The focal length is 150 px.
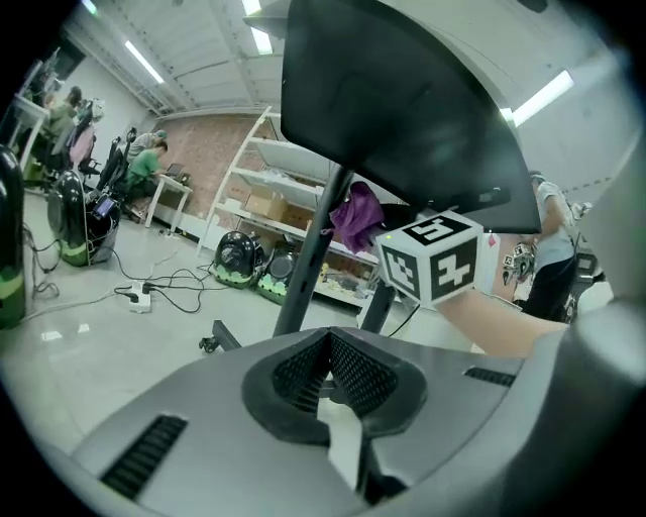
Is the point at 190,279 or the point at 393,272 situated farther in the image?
the point at 190,279

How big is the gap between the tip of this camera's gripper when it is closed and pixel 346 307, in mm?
1671

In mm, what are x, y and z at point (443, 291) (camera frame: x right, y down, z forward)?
(107, 33, 117)

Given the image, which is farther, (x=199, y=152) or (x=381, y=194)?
(x=199, y=152)

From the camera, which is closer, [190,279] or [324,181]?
[190,279]

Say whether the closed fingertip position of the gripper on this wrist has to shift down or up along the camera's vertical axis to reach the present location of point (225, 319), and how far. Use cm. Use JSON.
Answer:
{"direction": "down", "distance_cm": 26.1}

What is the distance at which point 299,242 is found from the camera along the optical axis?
2002 millimetres

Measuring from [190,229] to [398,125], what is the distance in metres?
2.965

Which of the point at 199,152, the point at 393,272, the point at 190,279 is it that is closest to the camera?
the point at 393,272

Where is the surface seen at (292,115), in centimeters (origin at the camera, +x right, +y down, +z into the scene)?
(-5.1, -21.2, 18.2)

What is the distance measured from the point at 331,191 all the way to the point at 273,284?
3.089 ft

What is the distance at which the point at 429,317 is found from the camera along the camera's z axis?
466mm

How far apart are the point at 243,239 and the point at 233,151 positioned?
7.252ft

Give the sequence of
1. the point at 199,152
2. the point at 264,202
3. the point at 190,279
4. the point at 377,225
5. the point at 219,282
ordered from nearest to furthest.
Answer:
the point at 377,225 < the point at 190,279 < the point at 219,282 < the point at 264,202 < the point at 199,152

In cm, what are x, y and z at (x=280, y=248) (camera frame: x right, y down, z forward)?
(-53.6, -6.9, 174.8)

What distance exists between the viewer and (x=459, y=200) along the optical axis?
0.745ft

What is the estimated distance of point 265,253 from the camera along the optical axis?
56.53 inches

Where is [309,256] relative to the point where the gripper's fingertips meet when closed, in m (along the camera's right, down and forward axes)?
(-0.037, -0.049, 0.163)

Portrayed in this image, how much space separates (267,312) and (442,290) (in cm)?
97.3

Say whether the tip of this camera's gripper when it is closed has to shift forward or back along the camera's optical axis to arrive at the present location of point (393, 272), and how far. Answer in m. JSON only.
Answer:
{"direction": "forward", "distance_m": 0.049}

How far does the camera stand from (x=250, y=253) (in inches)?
40.90

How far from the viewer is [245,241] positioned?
3.322 ft

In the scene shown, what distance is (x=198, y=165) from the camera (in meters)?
2.060

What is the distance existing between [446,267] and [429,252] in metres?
0.024

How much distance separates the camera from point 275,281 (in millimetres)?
1070

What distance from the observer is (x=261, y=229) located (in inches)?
78.28

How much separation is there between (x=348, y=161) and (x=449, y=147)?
6.71 inches
